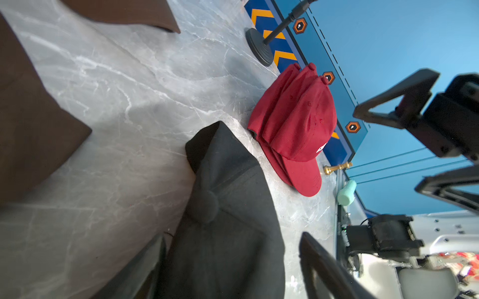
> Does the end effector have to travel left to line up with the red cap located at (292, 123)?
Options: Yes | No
No
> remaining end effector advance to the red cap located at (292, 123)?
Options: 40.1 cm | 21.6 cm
21.6 cm
